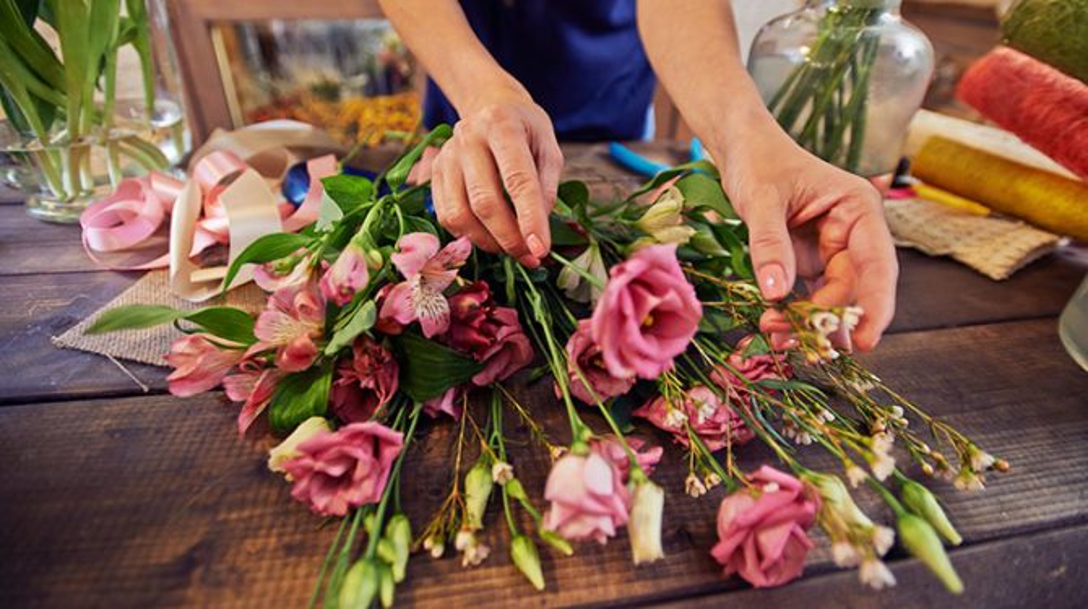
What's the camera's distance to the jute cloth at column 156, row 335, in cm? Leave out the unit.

49.5

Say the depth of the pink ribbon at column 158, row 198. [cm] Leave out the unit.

61.2

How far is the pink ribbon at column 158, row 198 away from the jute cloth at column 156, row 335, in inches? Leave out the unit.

6.8

